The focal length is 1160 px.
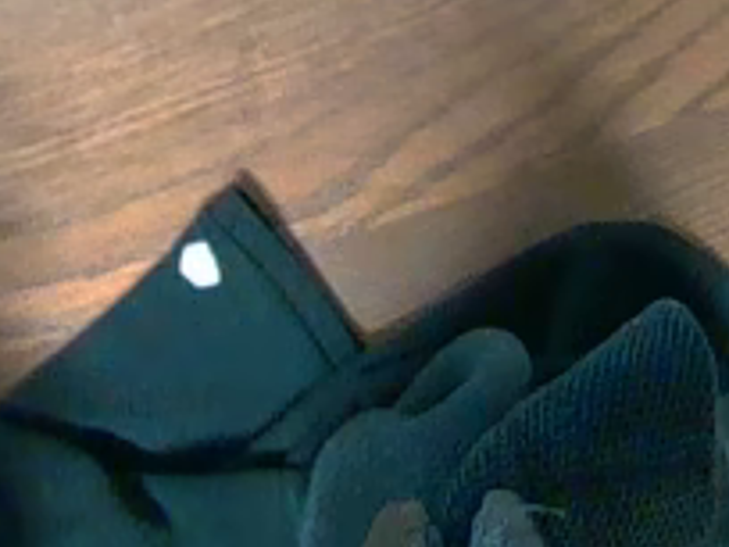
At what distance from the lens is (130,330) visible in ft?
1.664

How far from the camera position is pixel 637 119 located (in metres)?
0.495

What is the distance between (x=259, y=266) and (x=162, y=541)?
0.117m

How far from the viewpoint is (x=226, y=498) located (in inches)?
18.90

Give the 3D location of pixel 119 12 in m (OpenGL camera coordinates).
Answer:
(-0.112, 0.121, -0.537)

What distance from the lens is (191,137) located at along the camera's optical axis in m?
0.521

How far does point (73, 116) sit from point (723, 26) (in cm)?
29.5

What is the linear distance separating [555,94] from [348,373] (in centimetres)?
15.0

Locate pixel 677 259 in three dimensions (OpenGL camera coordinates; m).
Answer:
(0.128, 0.006, -0.467)

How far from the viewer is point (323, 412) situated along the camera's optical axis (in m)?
0.489

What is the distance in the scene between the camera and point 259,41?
525 mm

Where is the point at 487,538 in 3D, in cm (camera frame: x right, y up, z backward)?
(0.9, -1.9, -8.5)

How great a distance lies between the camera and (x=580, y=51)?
50.3 centimetres

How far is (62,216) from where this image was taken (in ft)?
1.717

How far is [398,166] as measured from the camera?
1.661 feet
